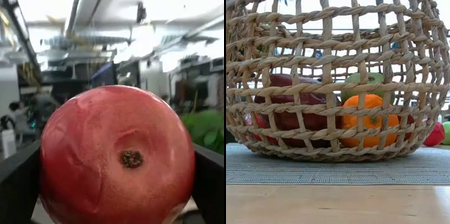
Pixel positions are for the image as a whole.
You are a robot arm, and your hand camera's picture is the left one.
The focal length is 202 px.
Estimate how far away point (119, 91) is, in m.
0.09
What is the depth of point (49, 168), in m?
0.08
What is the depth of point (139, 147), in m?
0.08
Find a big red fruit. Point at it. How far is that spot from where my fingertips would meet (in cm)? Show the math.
Where the fingertips would meet: pixel (115, 147), depth ≈ 10.9 cm
Big red fruit: pixel (117, 155), depth ≈ 7.8 cm
Forward = object depth - fingertip depth = 7.8 - 10.9 = -3.1 cm
Right of the fingertips ≈ -0.2 cm
Down from the fingertips ≈ -0.2 cm
Straight-line distance = sqrt(forward^2 + right^2 + down^2) = sqrt((-3.1)^2 + (-0.2)^2 + (-0.2)^2) = 3.1 cm
